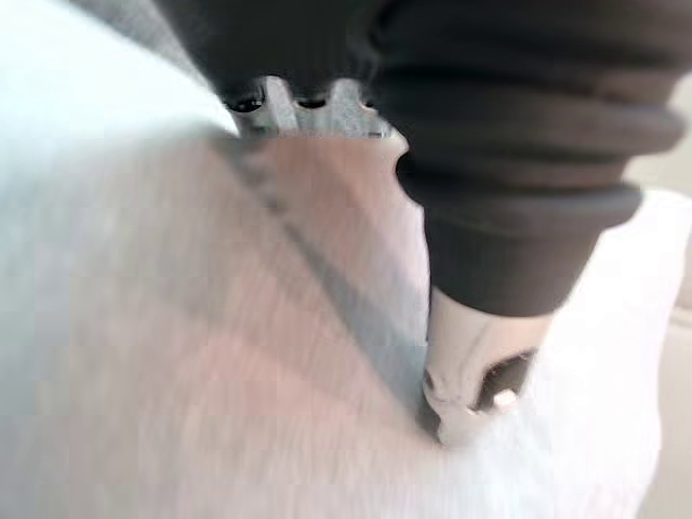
How much distance separates the camera from the surface at (130, 500) (meters)? Roughly is fine. Return JSON.
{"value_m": 0.09}
Tell me how far into the scene the surface at (559, 224) sits, measured from the camera. [meters] Roughly is fine. Return JSON.
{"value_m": 0.05}
Looking at this photo, would you say the surface at (554, 314) is nearer to the camera than the surface at (105, 295)? Return JSON.
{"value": true}
closest to cam between the surface at (676, 131) and the surface at (109, 474)? Return JSON.
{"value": "surface at (676, 131)"}
How much distance separates the camera from the surface at (468, 248) (meters)? Roughly is fine. Return JSON.
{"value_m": 0.06}
